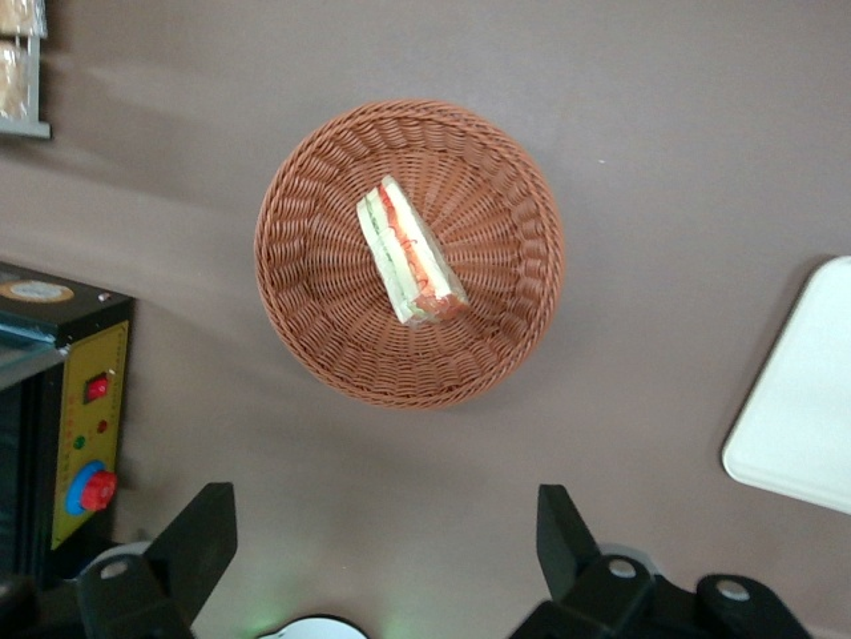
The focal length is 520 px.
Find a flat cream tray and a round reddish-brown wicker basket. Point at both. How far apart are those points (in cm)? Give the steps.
Flat cream tray: pixel (806, 400), depth ≈ 56.0 cm
Round reddish-brown wicker basket: pixel (321, 346), depth ≈ 53.4 cm
Gap across the image ≈ 52.7 cm
Depth gap = 56.0 - 53.4 = 2.6 cm
Straight-line distance = sqrt(gap across the image^2 + depth gap^2) = sqrt(52.7^2 + 2.6^2) = 52.8 cm
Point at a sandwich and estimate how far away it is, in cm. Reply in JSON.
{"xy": [404, 254], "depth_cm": 44.6}
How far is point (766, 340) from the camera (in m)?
0.549
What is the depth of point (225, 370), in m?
0.586
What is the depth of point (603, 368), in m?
0.566
